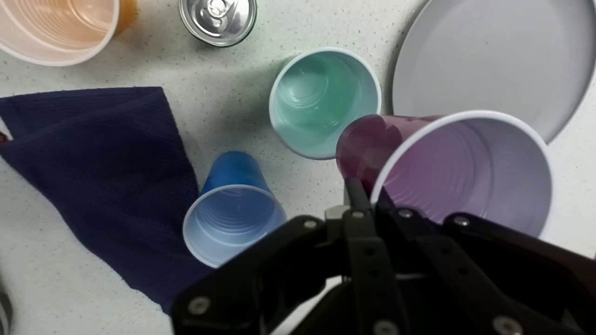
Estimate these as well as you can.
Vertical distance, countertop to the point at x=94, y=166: 1.8 centimeters
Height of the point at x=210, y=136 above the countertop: 0.0 centimeters
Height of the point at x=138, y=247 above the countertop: 2.7 centimeters
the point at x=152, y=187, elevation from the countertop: 1.6 centimeters
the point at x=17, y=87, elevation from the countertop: 0.0 centimeters
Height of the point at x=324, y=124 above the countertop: 3.6 centimeters
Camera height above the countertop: 37.4 centimeters
